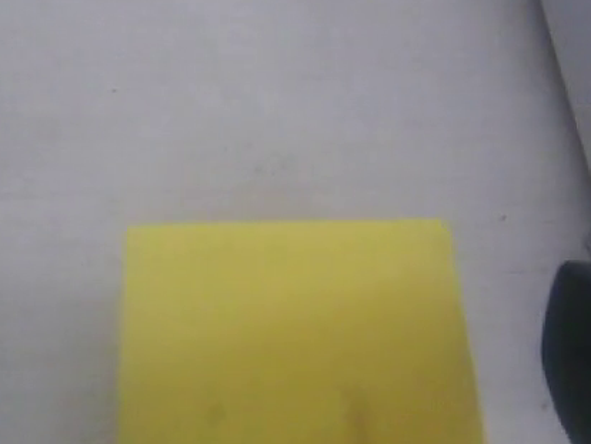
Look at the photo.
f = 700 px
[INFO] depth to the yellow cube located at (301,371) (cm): 12
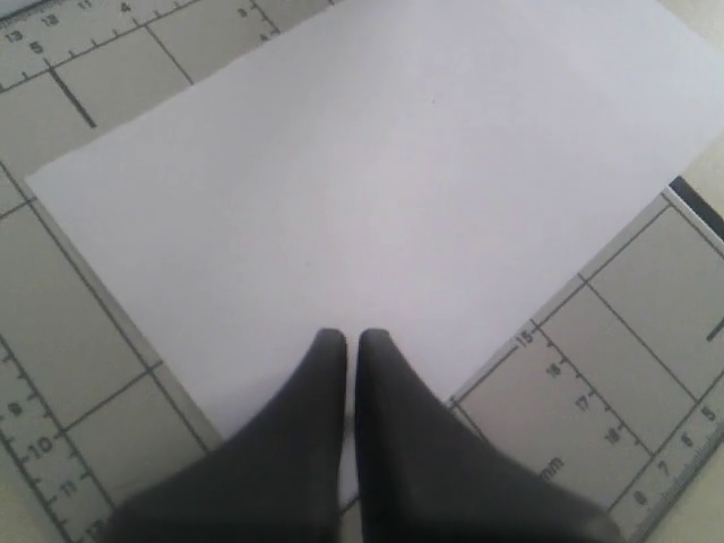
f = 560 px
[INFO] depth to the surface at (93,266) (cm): 13
